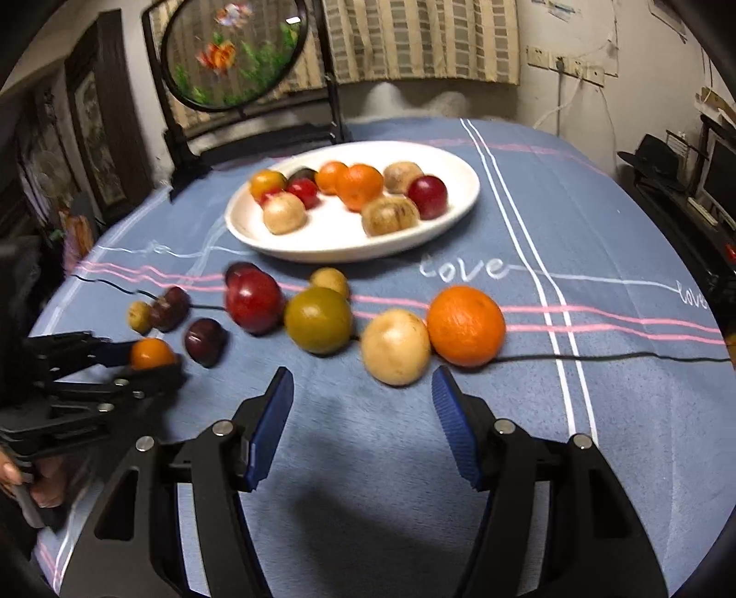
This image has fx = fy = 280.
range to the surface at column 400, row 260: 21.1 centimeters.
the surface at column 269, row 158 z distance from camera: 46.4 centimeters.
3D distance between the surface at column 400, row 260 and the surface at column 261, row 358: 12.2 centimeters.
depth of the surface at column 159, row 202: 43.9 centimeters.
